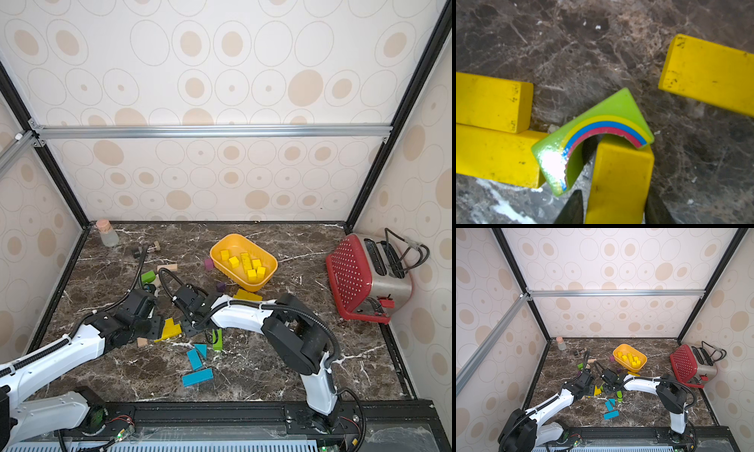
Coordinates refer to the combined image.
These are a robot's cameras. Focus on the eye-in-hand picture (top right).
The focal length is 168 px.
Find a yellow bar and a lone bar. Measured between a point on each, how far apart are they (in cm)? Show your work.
Yellow bar: pixel (618, 173), depth ≈ 8.2 cm
Lone bar: pixel (753, 85), depth ≈ 8.9 cm
Difference in the image plane ≈ 8.2 cm
Depth difference = 8.9 - 8.2 = 0.7 cm
Straight-line distance = √(difference in the image plane² + depth difference²) = √(8.2² + 0.7²) = 8.2 cm
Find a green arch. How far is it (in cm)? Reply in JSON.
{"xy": [612, 106], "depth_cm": 8.1}
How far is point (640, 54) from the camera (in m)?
0.107
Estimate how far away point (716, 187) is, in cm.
10.7
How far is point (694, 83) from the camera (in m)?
0.091
